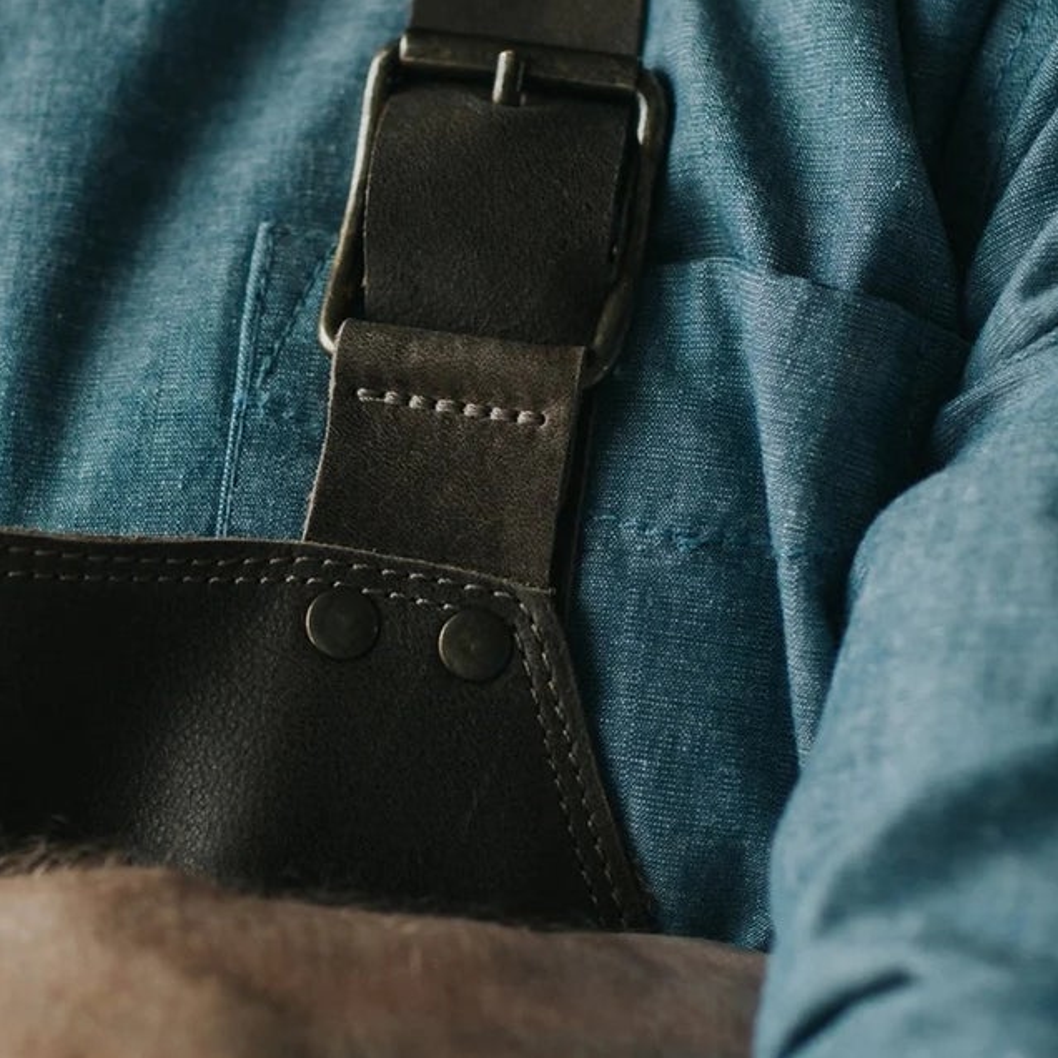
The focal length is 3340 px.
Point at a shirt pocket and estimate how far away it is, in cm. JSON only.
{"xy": [671, 533], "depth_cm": 40.6}
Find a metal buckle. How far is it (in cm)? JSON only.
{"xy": [514, 88], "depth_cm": 41.5}
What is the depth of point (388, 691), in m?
0.408
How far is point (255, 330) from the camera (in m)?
0.421
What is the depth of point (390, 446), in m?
0.408
